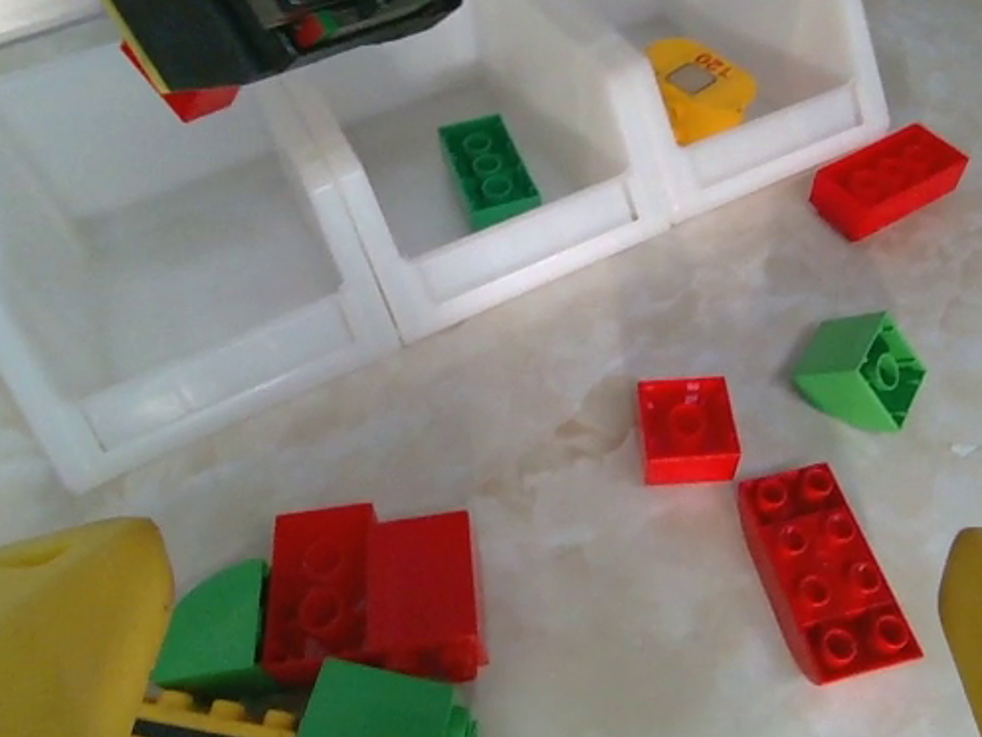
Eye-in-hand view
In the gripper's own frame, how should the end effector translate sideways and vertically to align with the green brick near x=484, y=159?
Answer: To center the green brick near x=484, y=159 on the tool axis, the gripper moves 32 mm to the left and 36 mm down.
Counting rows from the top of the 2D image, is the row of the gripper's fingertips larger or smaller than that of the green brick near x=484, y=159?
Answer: The row number is larger for the gripper's fingertips.
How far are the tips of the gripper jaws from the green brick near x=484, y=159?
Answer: It measures 282 mm.
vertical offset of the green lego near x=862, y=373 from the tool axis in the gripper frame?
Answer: In the gripper's own frame, the vertical correction needed to align with the green lego near x=862, y=373 is 83 mm down.
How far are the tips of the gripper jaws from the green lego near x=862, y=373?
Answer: It measures 221 mm.
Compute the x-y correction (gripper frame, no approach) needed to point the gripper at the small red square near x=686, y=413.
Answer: Shift 47 mm to the right and 90 mm down.
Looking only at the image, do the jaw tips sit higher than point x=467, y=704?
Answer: Yes.
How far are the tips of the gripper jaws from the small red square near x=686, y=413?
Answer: It measures 186 mm.
